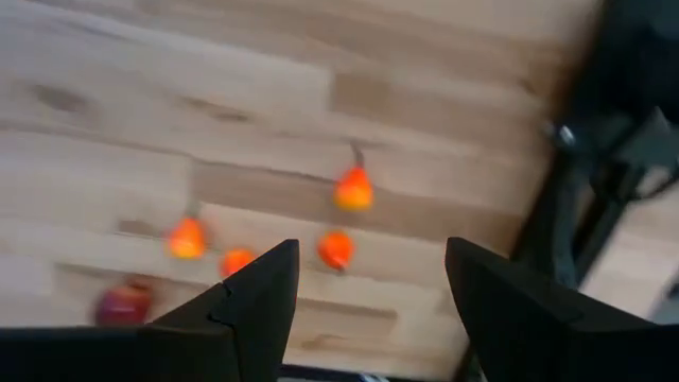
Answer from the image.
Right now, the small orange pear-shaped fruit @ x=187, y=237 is 232 millimetres from the gripper tips.
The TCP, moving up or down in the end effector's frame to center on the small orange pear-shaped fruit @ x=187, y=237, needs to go 83 millimetres down.
